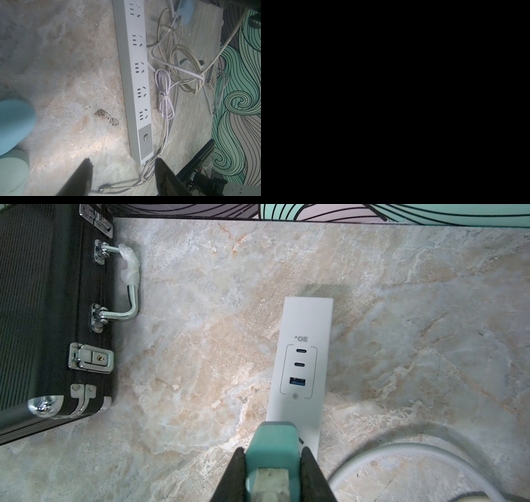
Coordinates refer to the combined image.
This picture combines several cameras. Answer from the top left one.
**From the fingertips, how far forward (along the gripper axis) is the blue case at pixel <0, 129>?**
1 inch

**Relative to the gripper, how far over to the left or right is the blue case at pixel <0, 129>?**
5 inches left

